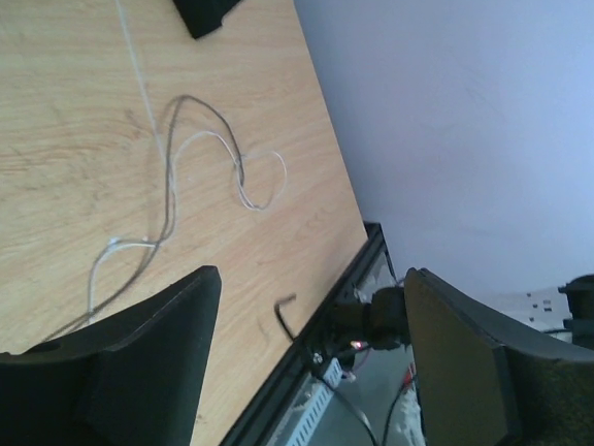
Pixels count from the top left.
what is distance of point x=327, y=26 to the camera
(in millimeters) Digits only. 789
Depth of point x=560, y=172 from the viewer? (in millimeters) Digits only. 710
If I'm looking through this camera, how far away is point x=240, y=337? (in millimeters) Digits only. 492
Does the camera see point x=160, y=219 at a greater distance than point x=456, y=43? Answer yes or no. no
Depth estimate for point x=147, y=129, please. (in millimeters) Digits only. 423
